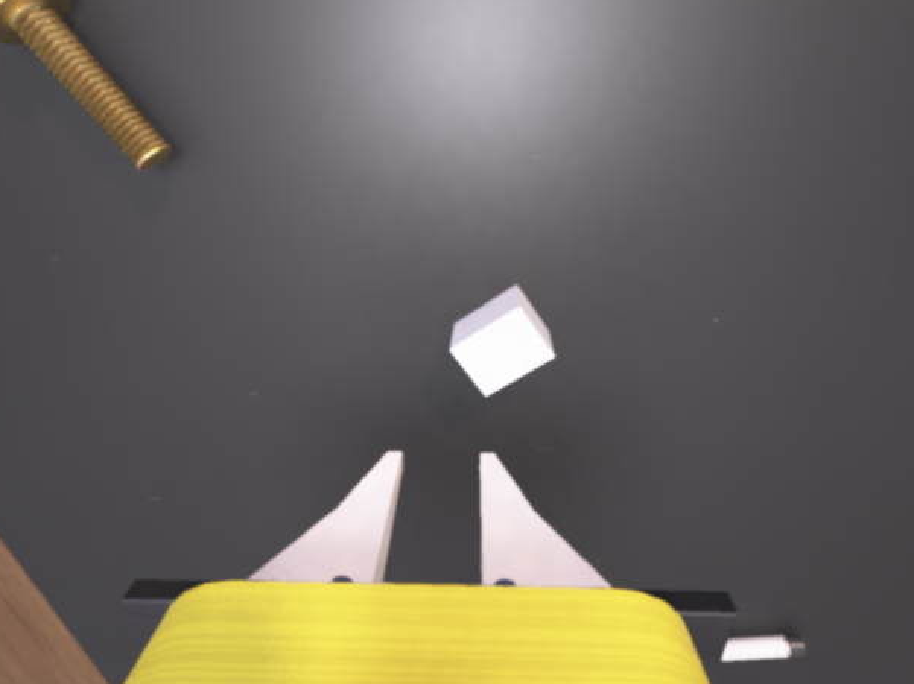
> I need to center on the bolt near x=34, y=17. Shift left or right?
Left
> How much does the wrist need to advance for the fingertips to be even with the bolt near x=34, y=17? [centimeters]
Approx. 8 centimeters
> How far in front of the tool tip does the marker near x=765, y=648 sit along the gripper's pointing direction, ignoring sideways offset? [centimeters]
Approx. 7 centimeters
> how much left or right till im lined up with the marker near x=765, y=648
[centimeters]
19 centimeters to the right
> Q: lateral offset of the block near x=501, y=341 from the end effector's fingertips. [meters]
0.02 meters to the right
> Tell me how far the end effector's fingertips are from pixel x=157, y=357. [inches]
Approx. 7 inches
